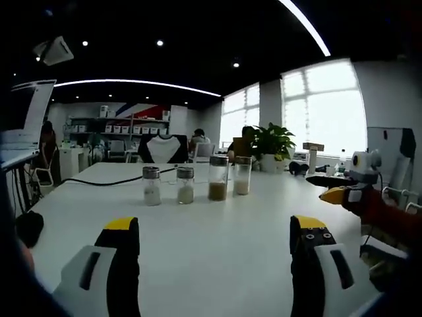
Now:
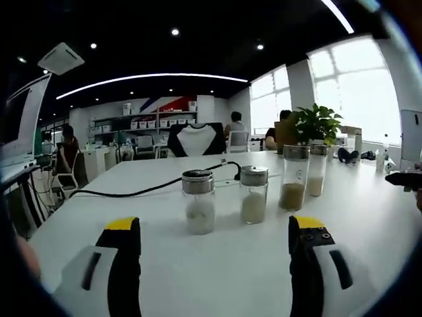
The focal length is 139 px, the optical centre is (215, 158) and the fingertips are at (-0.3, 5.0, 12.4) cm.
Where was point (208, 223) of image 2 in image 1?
[156, 198]
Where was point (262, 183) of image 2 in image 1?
[189, 177]
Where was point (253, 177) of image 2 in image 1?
[184, 172]
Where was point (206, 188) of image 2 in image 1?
[155, 176]
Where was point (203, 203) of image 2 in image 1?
[153, 184]
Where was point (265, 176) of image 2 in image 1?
[191, 172]
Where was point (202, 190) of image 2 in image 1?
[153, 177]
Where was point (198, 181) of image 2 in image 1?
[152, 172]
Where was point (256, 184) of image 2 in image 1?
[186, 177]
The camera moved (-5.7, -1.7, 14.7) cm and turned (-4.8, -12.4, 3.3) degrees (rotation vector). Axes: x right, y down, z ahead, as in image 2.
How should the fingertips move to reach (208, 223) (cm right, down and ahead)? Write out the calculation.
In image 1: (156, 198)
Lens distortion: small
Corrected for the turn = (156, 198) rotated by (4.8, 12.4, -3.3) degrees = (192, 186)
Shift in y = 186 - 223 = -37 px
Pixels from centre = 186 - 158 = 28 px
Depth = (focal length × move down - pixels from centre × move ahead) / shift = (139 × (-1.7) - 28 × 14.7) / (-37) = (-236.3 - 411.6) / (-37) = -647.9 / (-37) = 17.5 cm
Right of the camera ≈ -1.0 cm
Down from the camera ≈ 8.9 cm
From the fingertips = (right, down, depth) - fingertips = (-1.0, 8.9, 17.5) - (-0.3, 5.0, 12.4) = (-0.7, 3.9, 5.1) cm
Would closing now pinch that exact spot? no
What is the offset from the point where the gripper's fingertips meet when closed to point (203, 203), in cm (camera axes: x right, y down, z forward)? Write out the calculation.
In image 1: (153, 184)
Lens distortion: too large to triangulate
Estimated depth ≈ 17.4 cm
Right of the camera ≈ -1.6 cm
Down from the camera ≈ 5.8 cm
From the fingertips = (right, down, depth) - fingertips = (-1.6, 5.8, 17.4) - (-0.3, 5.0, 12.4) = (-1.3, 0.8, 5.0) cm
Would closing now pinch that exact spot? no
